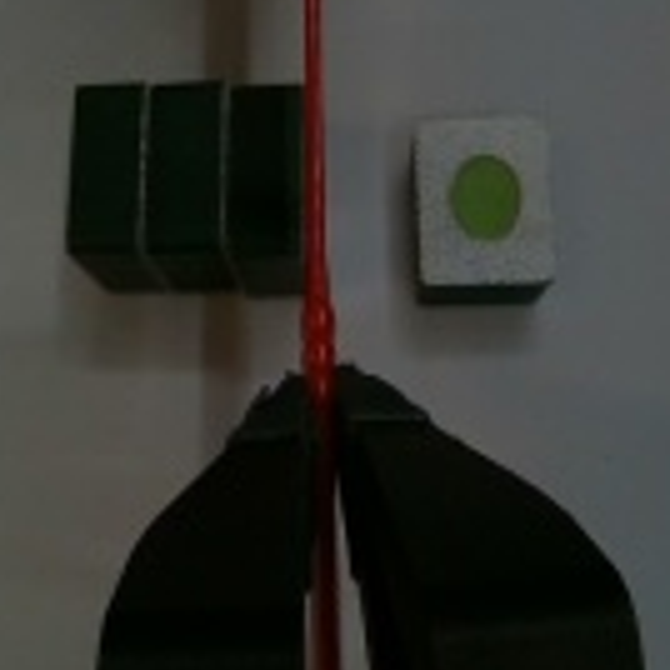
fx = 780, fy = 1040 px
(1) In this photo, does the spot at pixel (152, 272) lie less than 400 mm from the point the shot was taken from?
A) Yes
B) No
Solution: A
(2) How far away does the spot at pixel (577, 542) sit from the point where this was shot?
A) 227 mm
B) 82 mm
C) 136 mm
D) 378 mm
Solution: B
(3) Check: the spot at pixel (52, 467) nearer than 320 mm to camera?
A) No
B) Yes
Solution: B
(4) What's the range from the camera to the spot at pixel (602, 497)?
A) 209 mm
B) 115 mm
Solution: A
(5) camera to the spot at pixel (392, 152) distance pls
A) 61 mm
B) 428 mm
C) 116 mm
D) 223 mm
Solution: D
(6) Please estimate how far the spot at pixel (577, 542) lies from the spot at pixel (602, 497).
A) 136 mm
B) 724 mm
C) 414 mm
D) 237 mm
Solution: A
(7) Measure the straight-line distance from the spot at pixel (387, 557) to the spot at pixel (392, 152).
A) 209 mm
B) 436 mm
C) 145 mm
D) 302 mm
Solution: C
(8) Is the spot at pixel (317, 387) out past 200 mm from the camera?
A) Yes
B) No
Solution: B
